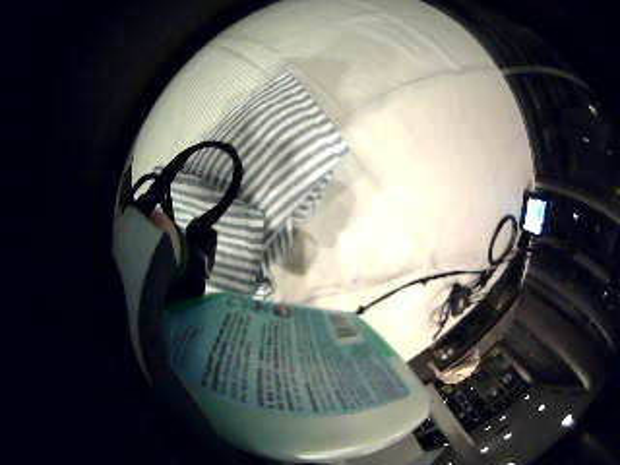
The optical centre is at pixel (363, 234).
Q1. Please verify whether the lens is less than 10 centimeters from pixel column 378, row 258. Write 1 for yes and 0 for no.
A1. 0

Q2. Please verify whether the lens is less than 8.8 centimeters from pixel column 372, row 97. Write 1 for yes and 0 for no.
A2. 0

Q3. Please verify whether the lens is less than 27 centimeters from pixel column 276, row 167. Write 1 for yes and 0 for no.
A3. 1

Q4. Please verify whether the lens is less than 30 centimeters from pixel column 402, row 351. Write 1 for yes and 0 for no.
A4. 0

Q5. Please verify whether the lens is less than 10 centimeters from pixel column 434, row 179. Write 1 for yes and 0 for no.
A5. 0

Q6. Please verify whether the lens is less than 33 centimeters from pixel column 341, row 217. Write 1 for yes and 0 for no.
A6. 1

